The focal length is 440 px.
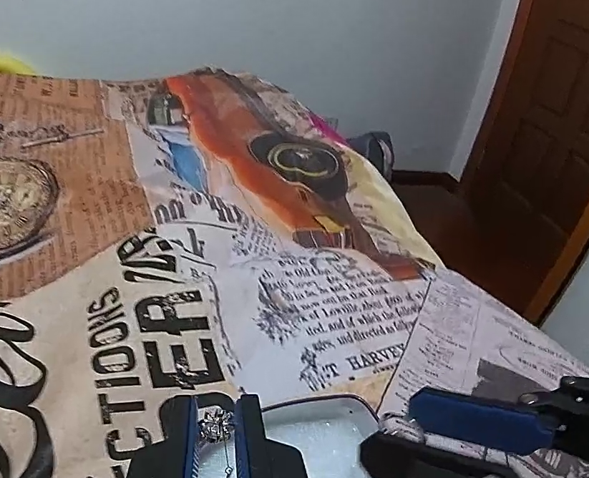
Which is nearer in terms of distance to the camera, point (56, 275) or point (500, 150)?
point (56, 275)

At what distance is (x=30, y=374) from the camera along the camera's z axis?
0.21 metres

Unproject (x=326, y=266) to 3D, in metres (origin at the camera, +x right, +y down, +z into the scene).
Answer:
(0.024, 0.020, 0.327)

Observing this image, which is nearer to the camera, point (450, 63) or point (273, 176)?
point (273, 176)

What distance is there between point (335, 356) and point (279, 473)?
174mm

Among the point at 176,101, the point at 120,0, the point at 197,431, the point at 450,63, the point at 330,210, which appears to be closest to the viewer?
the point at 197,431

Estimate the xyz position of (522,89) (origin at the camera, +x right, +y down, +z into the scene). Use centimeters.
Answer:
(107.3, -71.5, 177.0)

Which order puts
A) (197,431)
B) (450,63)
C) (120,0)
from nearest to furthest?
(197,431) < (120,0) < (450,63)

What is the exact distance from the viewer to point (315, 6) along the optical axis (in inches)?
55.17

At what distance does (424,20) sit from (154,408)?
1.87 m

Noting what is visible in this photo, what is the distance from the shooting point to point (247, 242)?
40.7 centimetres

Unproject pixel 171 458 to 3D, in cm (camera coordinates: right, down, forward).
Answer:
(-2.6, 4.8, 8.5)

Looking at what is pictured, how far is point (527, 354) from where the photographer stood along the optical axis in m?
0.29

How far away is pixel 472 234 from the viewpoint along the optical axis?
196.0 cm

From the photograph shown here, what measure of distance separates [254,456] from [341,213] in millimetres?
541

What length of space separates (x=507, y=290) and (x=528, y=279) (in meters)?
0.20

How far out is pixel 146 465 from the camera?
8.4 centimetres

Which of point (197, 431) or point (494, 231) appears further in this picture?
point (494, 231)

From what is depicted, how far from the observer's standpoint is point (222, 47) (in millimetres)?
1345

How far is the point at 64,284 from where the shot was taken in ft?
0.88

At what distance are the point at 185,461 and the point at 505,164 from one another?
7.019ft

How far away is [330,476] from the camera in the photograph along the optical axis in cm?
16.4

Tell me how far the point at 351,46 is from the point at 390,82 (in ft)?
0.90
